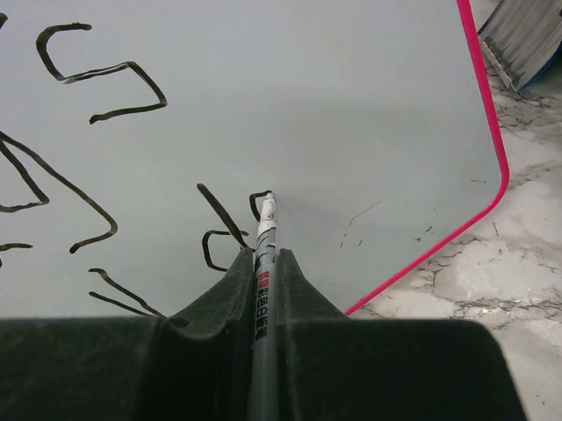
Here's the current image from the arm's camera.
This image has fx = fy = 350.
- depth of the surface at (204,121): 15.8cm
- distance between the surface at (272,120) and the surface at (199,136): 3.5cm
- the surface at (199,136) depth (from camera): 16.1cm
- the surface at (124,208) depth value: 17.0cm
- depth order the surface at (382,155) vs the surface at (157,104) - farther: the surface at (382,155)
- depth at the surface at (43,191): 15.5cm
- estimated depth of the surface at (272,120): 16.6cm
